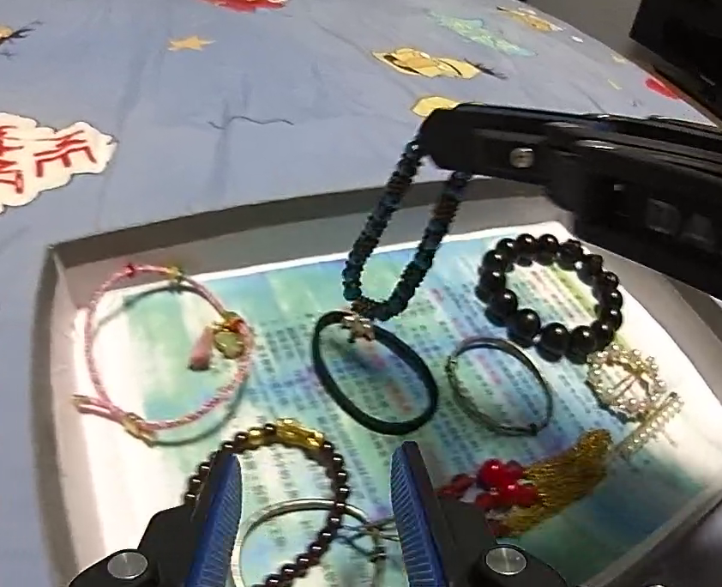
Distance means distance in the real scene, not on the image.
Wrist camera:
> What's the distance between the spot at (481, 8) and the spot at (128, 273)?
Approximately 35.7 inches.
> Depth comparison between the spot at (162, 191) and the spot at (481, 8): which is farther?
The spot at (481, 8), I'd say.
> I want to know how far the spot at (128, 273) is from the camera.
Looks like 7.9 inches.
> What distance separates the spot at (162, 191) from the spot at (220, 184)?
Somewhere around 1.3 inches.
